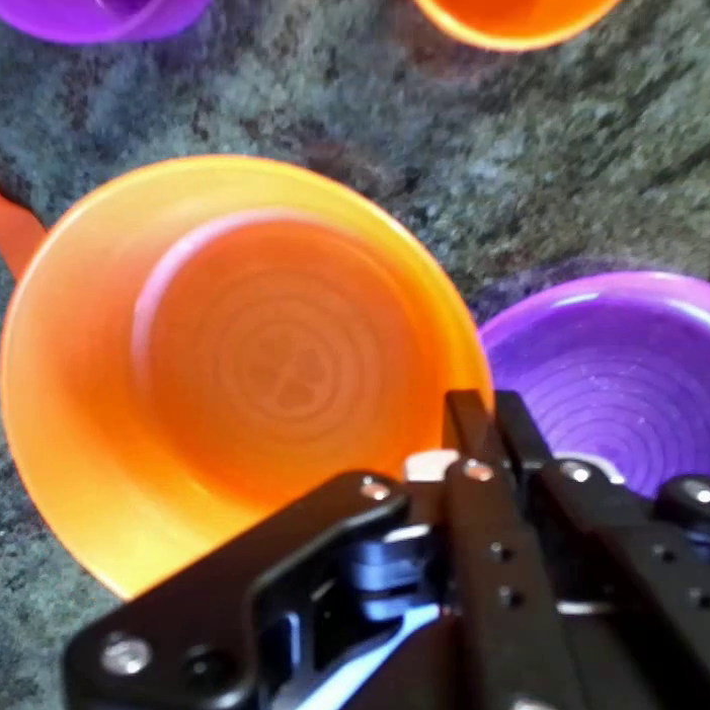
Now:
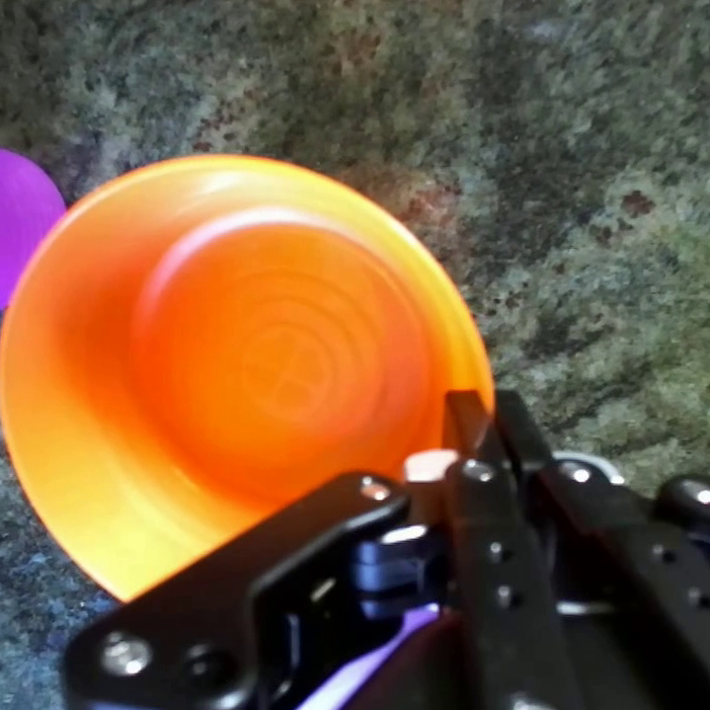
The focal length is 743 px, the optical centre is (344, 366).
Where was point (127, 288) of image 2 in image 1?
moved
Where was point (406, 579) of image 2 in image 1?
moved
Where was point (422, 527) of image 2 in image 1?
moved
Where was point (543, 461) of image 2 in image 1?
on the gripper
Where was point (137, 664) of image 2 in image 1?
on the gripper
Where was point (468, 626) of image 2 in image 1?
on the gripper
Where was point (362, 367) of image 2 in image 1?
moved
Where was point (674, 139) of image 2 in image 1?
out of view
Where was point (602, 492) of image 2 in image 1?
on the gripper
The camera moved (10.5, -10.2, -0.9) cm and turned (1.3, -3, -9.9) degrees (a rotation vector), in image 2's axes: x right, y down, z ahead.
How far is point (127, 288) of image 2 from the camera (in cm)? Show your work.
Same point in image 1: it moved, so can't triangulate
Depth by eye ≈ 19.6 cm
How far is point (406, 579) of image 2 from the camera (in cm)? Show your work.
Same point in image 1: it moved, so can't triangulate
Depth by eye ≈ 12.4 cm
